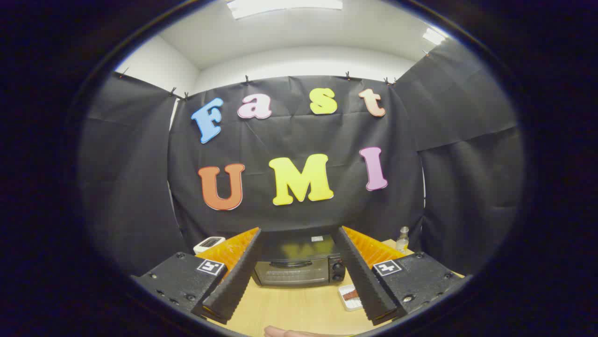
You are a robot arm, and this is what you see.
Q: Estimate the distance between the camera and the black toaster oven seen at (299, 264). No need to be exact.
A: I'd say 396 millimetres.
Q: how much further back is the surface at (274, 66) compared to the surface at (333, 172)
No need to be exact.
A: Around 425 millimetres deeper.
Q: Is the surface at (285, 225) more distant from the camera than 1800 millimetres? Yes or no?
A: No
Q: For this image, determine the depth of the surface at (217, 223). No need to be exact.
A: That's 747 millimetres.
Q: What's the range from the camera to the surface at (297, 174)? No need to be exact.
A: That's 851 millimetres.
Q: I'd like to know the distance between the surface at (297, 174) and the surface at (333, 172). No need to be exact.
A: About 209 millimetres, straight-line.
